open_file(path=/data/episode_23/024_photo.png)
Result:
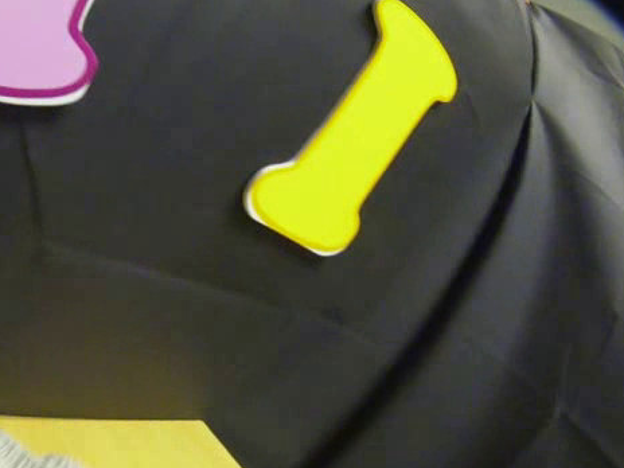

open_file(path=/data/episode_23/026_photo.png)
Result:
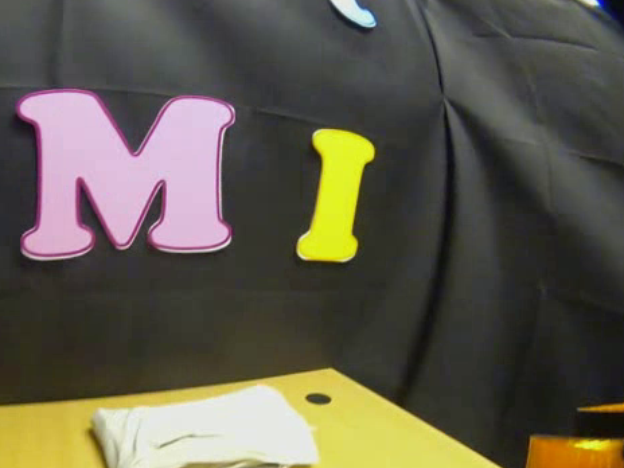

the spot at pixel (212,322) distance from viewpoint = 0.750m.
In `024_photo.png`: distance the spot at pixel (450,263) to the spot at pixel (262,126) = 0.415m.
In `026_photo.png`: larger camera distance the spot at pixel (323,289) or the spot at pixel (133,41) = The spot at pixel (323,289).
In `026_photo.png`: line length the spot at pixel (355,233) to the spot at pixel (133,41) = 0.568m.
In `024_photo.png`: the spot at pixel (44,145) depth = 0.196m.
